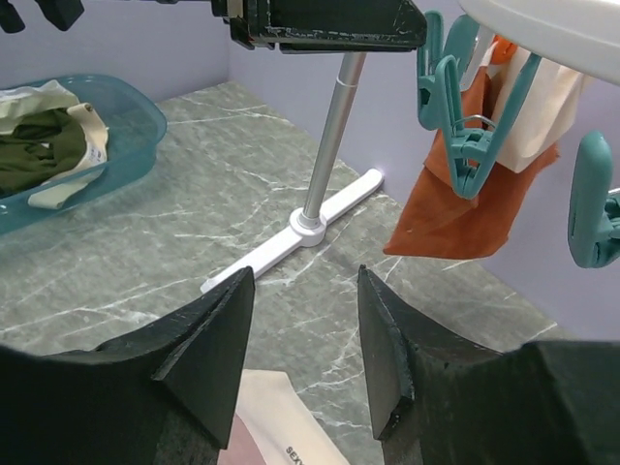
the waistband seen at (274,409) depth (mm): 417
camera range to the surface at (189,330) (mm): 85
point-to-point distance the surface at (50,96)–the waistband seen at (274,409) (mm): 582
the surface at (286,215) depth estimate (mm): 608
